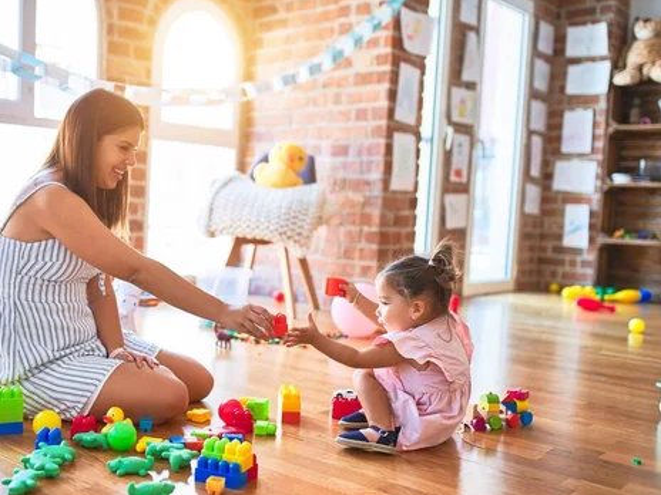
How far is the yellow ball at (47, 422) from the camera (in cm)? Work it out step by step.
Opposite edges: (32, 421), (61, 421)
Real size ≈ 6.4 cm
Size in pixels = 61 − 32 = 29 px
Focal length ≈ 800 px
Depth = focal length × real size ÷ size in pixels = 800 × 6.4 ÷ 29 = 176.6 cm
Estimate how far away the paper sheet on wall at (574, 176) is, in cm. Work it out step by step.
Opposite edges: (552, 176), (596, 176)
Real size ≈ 31.0 cm
Size in pixels = 596 − 552 = 44 px
Depth = focal length × real size ÷ size in pixels = 800 × 31.0 ÷ 44 = 563.6 cm
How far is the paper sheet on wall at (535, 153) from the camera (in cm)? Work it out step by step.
Opposite edges: (536, 134), (535, 178)
Real size ≈ 30.9 cm
Size in pixels = √((536 − 535)² + (178 − 134)²) = 44 px
Depth = focal length × real size ÷ size in pixels = 800 × 30.9 ÷ 44 = 561.8 cm
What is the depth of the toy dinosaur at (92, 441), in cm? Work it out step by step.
Opposite edges: (72, 439), (107, 440)
Real size ≈ 7.2 cm
Size in pixels = √((107 − 72)² + (440 − 439)²) = 35 px
Depth = focal length × real size ÷ size in pixels = 800 × 7.2 ÷ 35 = 164.6 cm
